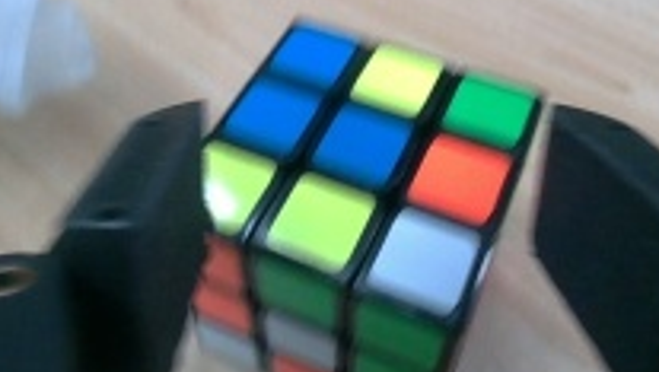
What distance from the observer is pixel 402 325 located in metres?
0.11

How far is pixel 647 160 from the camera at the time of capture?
82mm

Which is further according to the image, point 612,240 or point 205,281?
point 205,281

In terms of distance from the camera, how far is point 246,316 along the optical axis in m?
0.12

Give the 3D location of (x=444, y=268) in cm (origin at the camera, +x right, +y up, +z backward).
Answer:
(1.8, -1.3, -11.2)

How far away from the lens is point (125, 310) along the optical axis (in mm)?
71

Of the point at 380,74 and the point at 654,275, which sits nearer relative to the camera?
the point at 654,275

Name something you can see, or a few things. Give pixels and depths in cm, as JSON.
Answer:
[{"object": "colour cube", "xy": [354, 236], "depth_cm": 11.6}]

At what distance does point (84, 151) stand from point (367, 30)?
0.327ft

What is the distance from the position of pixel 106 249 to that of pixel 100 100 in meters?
0.16

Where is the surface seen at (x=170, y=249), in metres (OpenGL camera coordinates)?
(-0.018, -0.007, -0.079)

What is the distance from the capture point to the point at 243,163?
0.374 ft

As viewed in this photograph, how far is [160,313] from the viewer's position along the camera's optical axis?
0.08 m

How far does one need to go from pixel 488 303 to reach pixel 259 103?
78 mm

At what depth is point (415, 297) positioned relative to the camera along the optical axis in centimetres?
11.0

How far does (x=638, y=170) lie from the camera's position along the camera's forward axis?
0.260 feet

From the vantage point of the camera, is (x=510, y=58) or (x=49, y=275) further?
(x=510, y=58)
